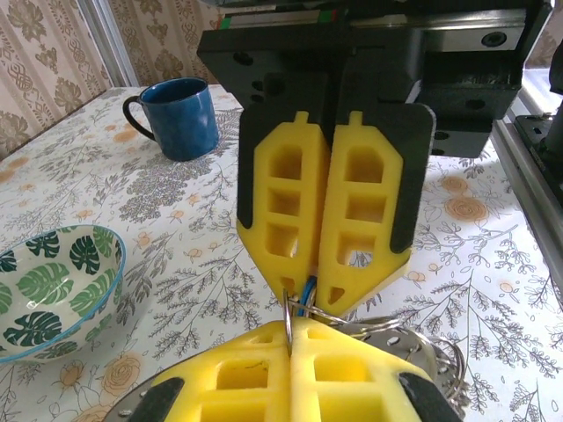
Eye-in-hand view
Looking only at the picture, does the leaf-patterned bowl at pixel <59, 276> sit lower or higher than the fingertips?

In the picture, the leaf-patterned bowl at pixel <59, 276> appears higher than the fingertips.

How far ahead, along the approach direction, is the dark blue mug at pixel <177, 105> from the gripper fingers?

About 354 millimetres.

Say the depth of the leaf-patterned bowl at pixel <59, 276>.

298 millimetres or so.

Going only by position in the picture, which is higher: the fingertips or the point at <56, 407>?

The fingertips are higher in the picture.

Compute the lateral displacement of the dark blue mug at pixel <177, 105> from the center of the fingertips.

132 millimetres to the left.

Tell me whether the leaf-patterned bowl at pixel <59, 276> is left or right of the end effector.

My answer: left.

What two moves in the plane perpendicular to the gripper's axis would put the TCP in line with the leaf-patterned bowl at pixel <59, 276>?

Go 200 millimetres to the left and 110 millimetres down.

